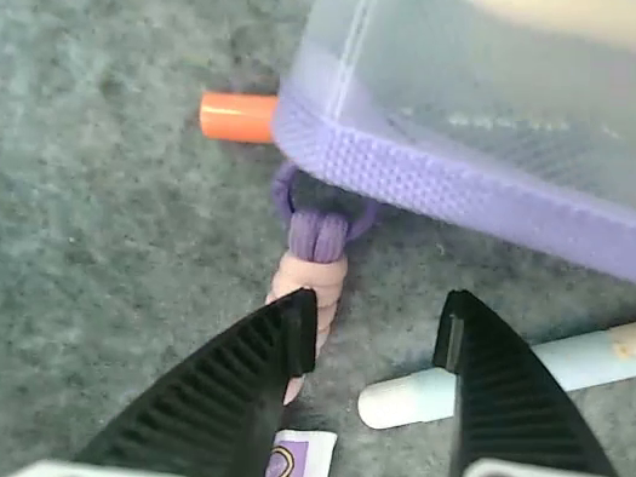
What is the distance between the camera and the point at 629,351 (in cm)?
14.4

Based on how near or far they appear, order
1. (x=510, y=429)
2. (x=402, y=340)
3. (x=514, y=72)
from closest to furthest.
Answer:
(x=510, y=429)
(x=514, y=72)
(x=402, y=340)

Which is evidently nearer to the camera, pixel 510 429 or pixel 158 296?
pixel 510 429

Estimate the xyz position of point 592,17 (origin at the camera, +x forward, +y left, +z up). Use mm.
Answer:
(113, -58, 47)

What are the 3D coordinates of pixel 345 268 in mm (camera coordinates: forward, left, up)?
(143, -7, -8)

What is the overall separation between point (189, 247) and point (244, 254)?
1.4cm

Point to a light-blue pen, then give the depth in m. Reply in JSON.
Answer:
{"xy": [430, 395], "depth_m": 0.151}

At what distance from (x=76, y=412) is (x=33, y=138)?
8.3 cm

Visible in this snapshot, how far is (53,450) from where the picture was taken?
0.175m

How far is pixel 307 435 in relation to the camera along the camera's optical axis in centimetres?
16.3

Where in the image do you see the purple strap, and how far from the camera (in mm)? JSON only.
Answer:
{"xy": [315, 245], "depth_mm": 138}

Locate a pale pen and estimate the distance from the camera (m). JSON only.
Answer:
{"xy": [592, 6], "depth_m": 0.112}

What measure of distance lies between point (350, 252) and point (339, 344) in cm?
2.8

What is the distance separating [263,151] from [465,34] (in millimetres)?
54

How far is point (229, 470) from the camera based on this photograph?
0.271ft

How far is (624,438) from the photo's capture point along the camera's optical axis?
0.159 m

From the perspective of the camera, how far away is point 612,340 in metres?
0.145

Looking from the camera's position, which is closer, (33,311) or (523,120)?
(523,120)

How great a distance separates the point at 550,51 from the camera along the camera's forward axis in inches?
4.57

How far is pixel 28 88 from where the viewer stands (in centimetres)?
13.2
